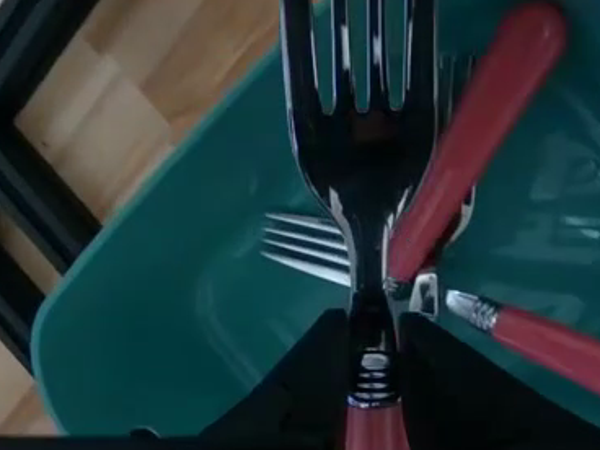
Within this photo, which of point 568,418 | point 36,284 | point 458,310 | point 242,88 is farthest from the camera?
point 36,284

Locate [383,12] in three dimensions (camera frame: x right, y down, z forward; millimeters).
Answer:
(15, -37, 92)

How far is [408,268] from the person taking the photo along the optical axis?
0.598 ft

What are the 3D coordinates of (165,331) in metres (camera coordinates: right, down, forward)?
(-0.054, 0.043, 0.216)

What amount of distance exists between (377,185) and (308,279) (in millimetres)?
133

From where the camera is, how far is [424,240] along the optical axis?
6.97 inches

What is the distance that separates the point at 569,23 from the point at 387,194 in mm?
97

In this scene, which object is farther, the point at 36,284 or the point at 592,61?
the point at 36,284

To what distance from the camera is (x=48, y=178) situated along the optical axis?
0.810 feet

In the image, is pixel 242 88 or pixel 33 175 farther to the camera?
pixel 33 175

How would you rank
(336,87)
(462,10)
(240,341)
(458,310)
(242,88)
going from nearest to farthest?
1. (336,87)
2. (242,88)
3. (462,10)
4. (458,310)
5. (240,341)

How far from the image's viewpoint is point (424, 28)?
89 millimetres

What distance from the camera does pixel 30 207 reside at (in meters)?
0.24

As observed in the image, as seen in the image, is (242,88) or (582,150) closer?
(242,88)

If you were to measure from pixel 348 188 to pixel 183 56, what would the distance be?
0.511 feet

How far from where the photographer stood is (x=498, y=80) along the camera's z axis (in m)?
0.15

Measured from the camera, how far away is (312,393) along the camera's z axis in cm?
6.8

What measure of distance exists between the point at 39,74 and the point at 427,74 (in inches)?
8.16

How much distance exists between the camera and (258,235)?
0.22 m

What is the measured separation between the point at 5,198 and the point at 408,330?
0.683 feet

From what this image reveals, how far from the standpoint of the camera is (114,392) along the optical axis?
189 mm

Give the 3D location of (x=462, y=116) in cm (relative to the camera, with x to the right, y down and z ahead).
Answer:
(5.0, -3.3, 16.0)
